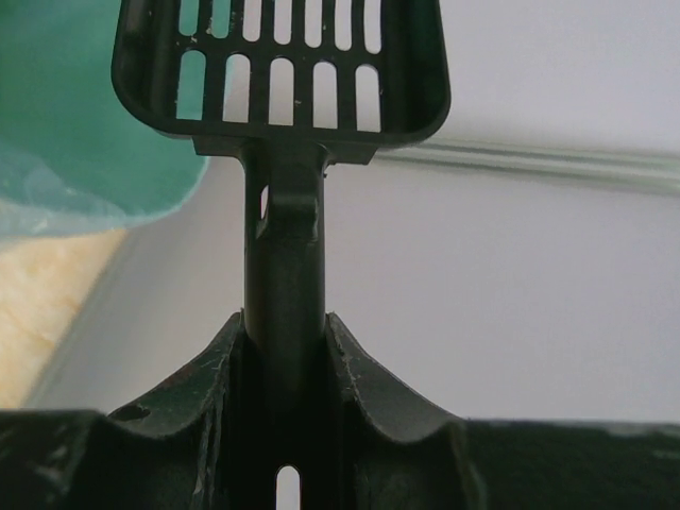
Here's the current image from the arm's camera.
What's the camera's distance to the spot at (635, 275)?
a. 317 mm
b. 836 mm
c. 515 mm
c.

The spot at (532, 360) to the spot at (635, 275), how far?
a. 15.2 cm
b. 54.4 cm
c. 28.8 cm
a.

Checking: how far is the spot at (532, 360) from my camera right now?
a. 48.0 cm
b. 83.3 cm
a.

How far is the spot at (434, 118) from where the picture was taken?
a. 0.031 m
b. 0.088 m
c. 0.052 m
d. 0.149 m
d.

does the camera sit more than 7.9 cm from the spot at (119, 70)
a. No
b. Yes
b.

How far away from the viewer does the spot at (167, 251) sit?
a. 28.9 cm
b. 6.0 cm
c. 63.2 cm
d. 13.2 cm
c.

